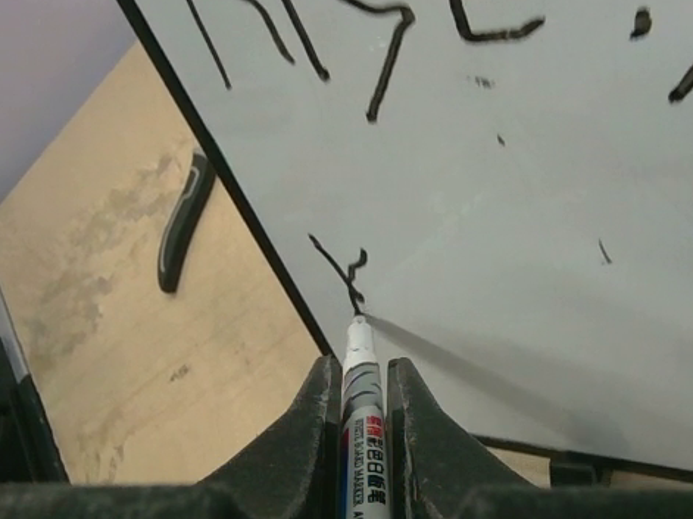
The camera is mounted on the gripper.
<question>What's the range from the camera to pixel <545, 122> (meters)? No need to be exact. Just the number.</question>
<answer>0.13</answer>
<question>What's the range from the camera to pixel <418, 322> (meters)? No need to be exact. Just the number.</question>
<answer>0.19</answer>
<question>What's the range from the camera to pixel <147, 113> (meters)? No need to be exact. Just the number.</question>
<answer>0.51</answer>
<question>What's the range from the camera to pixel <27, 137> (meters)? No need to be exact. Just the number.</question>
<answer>0.61</answer>
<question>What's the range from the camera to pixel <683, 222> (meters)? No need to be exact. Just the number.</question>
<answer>0.13</answer>
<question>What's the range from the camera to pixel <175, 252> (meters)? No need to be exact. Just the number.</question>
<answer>0.39</answer>
